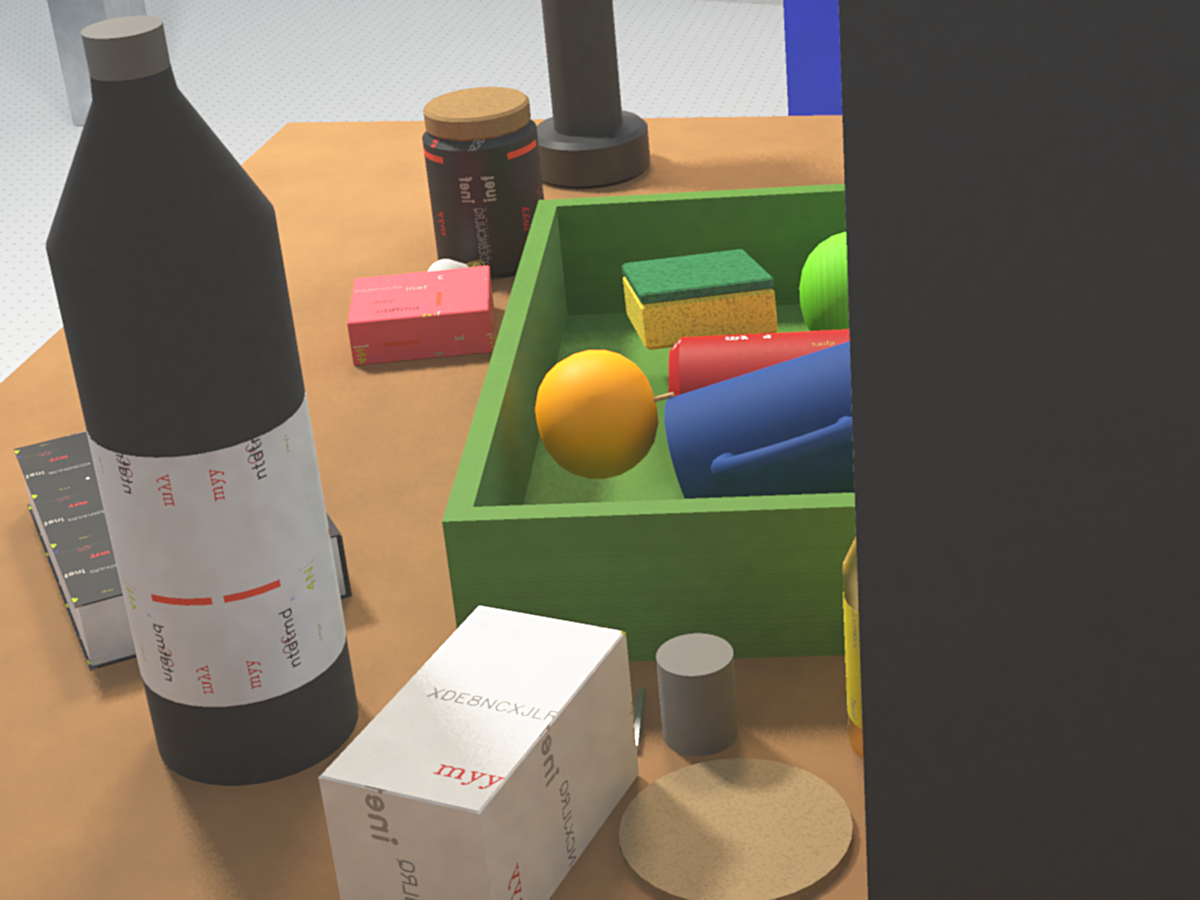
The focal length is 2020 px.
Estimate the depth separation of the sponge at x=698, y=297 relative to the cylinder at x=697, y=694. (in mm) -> It's 233 mm deeper.
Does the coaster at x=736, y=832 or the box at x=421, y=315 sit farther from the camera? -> That would be the box.
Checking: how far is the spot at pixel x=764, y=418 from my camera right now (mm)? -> I'd say 942 mm.
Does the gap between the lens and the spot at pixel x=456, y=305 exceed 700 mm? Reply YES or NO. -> YES
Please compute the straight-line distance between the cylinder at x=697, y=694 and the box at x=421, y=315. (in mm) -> roughly 450 mm
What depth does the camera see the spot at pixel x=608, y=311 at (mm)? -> Somewhere near 1251 mm.
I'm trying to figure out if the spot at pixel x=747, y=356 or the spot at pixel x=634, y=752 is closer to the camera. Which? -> The spot at pixel x=634, y=752 is closer to the camera.
